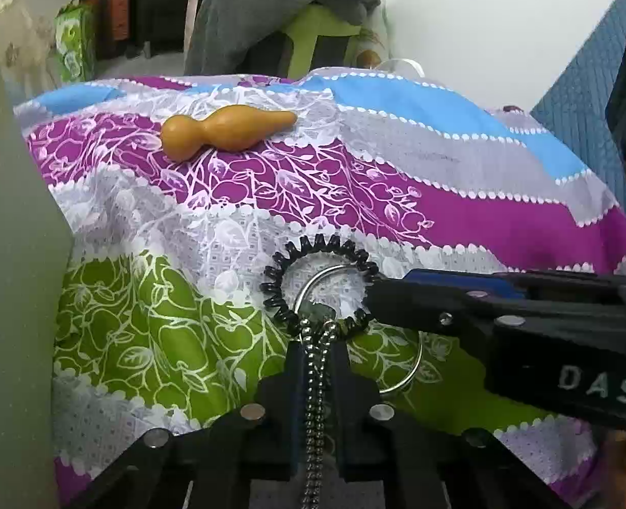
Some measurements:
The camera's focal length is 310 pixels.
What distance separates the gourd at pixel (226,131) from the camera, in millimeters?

167 mm

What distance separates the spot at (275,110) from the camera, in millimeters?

205 mm

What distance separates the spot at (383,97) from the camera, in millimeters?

242 mm

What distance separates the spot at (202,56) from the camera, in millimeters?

589 mm

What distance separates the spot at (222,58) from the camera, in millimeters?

547 mm

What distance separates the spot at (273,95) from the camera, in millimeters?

216 mm

